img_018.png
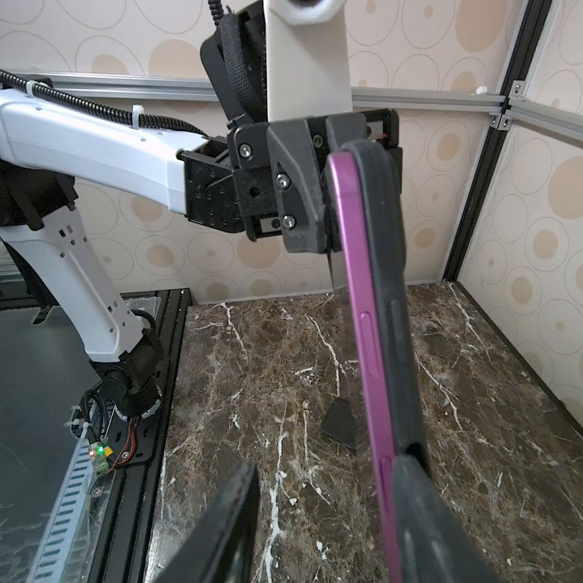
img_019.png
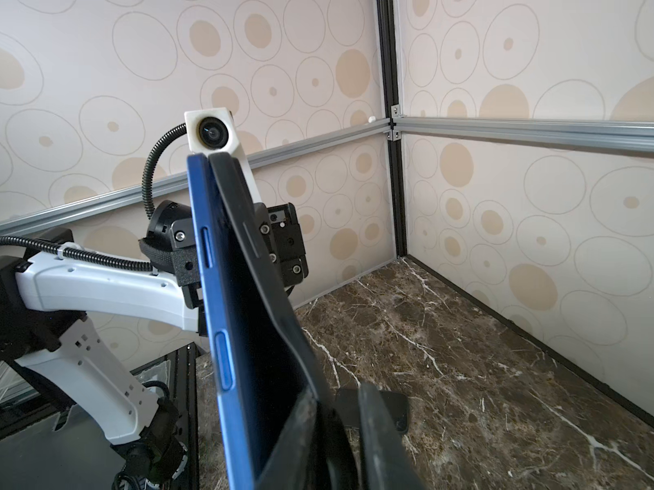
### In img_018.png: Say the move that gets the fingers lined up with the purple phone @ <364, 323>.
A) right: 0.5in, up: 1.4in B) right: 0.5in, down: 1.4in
A) right: 0.5in, up: 1.4in

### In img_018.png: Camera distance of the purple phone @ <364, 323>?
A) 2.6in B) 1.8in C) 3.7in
C) 3.7in

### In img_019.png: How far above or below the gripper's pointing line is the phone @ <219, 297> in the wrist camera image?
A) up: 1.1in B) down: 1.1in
A) up: 1.1in

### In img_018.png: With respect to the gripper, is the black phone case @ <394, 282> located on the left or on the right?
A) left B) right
B) right

